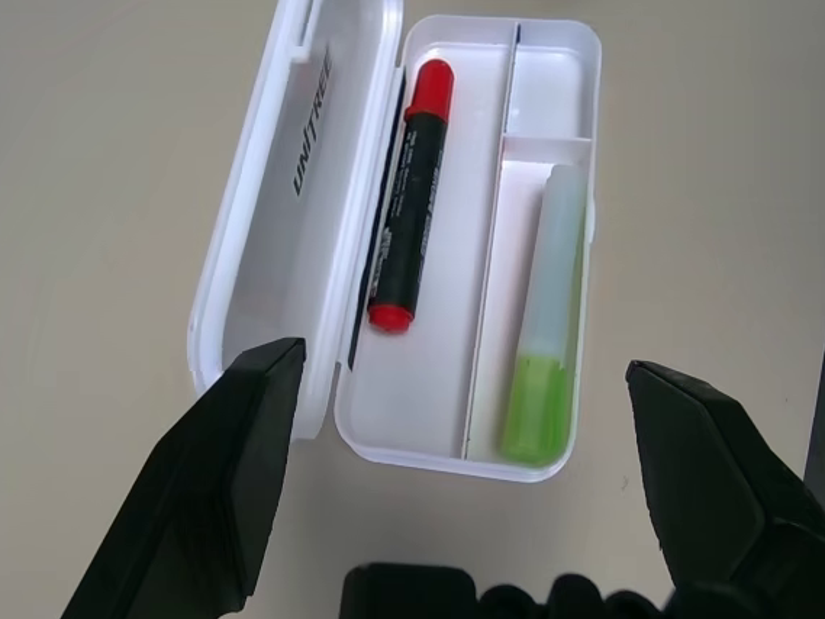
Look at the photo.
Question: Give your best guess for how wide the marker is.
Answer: 18 millimeters.

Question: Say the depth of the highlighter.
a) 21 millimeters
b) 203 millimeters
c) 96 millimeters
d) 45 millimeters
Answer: b

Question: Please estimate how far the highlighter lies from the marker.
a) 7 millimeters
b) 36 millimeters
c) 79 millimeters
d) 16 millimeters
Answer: c

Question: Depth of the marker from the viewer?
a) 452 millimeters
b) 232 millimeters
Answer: b

